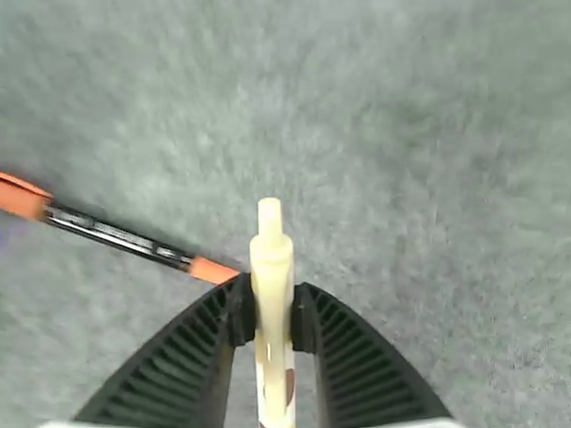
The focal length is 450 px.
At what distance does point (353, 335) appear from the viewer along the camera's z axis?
0.354 feet

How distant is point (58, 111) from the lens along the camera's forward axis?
0.223 m

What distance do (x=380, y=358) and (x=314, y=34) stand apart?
0.557 ft

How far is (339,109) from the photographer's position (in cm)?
22.7

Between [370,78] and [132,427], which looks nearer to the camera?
[132,427]

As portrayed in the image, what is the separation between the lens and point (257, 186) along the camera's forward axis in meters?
0.232

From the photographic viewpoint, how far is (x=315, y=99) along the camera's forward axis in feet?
0.739

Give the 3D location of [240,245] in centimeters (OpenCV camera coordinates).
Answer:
(-2.4, 1.7, 23.6)

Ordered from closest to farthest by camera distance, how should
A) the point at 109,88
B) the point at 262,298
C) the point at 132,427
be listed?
the point at 132,427 < the point at 262,298 < the point at 109,88

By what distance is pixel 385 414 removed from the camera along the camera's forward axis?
0.083m

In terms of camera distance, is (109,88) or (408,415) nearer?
(408,415)

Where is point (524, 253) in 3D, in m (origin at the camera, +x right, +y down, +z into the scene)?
(0.130, 0.022, 0.245)

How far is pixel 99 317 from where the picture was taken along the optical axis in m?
0.240

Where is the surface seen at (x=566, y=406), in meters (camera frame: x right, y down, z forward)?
(0.164, 0.113, 0.262)

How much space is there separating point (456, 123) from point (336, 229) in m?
0.082

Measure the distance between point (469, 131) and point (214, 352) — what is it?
0.186 metres

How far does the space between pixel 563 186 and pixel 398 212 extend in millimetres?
90

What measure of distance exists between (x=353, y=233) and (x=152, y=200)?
0.346ft

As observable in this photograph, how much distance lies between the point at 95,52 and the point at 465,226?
0.206 meters

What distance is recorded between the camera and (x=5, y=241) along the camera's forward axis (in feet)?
0.760

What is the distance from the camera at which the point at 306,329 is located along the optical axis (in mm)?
120

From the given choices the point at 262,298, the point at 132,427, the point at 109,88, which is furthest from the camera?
the point at 109,88

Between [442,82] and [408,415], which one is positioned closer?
[408,415]
